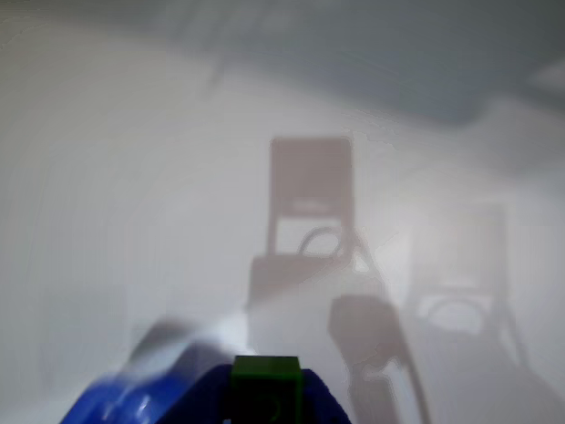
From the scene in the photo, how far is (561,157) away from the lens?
0.645 ft

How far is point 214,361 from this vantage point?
0.652 ft

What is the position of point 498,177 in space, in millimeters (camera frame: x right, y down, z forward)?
(136, -22, 200)

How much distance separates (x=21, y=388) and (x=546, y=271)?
34.8 centimetres

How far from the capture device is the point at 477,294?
188 mm

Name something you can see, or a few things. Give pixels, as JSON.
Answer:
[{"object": "dark green lego", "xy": [265, 387]}]

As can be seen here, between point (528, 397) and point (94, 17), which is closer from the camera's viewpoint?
point (528, 397)

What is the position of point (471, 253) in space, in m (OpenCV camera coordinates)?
(0.115, 0.025, 0.193)

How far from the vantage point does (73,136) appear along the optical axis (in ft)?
0.808

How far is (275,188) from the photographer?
8.50 inches

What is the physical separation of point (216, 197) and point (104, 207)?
8.4 cm

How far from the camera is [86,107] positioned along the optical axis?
25.0 centimetres

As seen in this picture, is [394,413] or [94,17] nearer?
[394,413]

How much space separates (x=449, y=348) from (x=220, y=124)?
208 mm

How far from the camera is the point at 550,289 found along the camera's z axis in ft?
0.601

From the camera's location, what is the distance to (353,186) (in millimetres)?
210

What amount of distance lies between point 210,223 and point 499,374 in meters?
0.196
